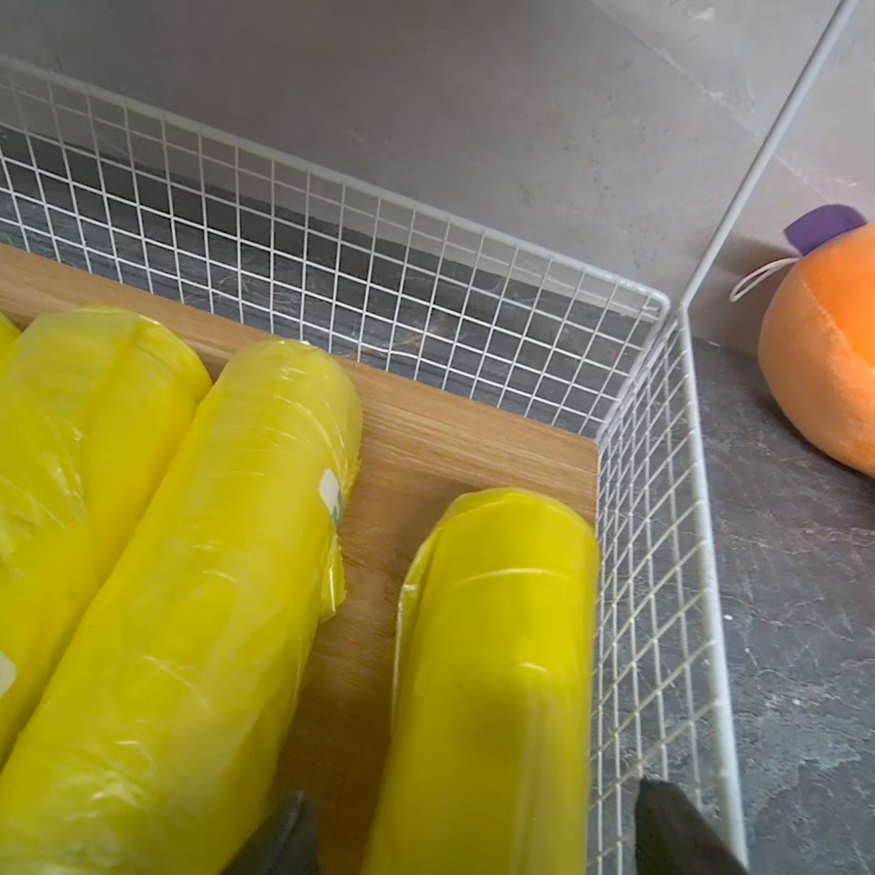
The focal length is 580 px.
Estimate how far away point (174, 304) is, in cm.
24.8
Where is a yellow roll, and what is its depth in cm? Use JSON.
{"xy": [130, 792], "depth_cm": 9.7}
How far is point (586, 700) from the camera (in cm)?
13.2
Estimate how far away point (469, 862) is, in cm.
10.0
